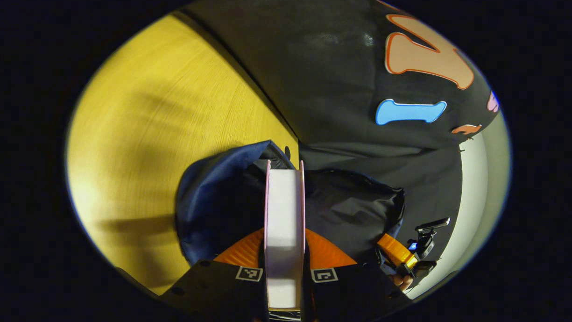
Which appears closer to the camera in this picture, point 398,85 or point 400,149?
point 398,85

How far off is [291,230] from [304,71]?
31.9cm

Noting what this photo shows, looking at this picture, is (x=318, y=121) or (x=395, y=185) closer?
(x=318, y=121)

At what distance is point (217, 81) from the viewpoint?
22.6cm

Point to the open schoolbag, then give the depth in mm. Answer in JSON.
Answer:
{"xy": [208, 195], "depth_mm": 161}

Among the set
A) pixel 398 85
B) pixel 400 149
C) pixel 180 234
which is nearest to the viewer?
pixel 180 234

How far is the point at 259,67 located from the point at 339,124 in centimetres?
32.9

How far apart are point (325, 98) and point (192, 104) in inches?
12.12

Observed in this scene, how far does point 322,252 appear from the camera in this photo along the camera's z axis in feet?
0.285

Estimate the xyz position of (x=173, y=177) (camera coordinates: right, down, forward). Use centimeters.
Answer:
(-15.0, 2.4, 15.8)

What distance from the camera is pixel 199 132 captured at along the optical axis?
206 mm

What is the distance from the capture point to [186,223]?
13.3 cm

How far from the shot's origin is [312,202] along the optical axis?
25.4 centimetres

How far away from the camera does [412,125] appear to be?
40.6 centimetres

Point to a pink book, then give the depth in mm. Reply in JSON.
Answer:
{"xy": [284, 213], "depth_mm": 112}

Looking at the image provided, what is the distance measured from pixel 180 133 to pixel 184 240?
6.43 inches

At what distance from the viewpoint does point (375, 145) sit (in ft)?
1.965

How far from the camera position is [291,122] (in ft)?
1.585

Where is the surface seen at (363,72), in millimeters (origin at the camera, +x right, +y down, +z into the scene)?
(163, -214, 231)
